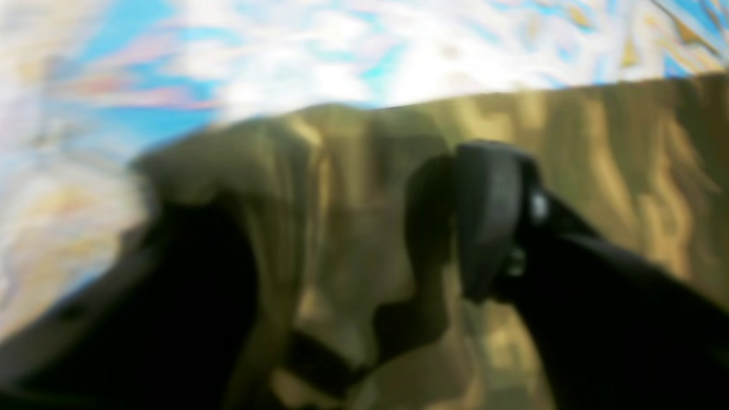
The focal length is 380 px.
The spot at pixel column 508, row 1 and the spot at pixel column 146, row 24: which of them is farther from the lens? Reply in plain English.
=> Measured from the camera, the farther of the spot at pixel column 508, row 1 and the spot at pixel column 146, row 24 is the spot at pixel column 508, row 1.
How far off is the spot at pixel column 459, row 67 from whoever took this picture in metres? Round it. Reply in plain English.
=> The distance between the lens and the spot at pixel column 459, row 67 is 0.14m.
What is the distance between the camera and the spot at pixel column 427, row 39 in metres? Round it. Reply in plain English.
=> Looking through the camera, the spot at pixel column 427, row 39 is about 0.14m away.
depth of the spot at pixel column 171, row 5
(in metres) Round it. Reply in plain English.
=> The scene depth at the spot at pixel column 171, row 5 is 0.11m.
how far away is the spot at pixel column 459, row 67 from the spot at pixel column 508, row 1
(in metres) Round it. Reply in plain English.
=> From the spot at pixel column 508, row 1 to the spot at pixel column 459, row 67 it is 0.04m.
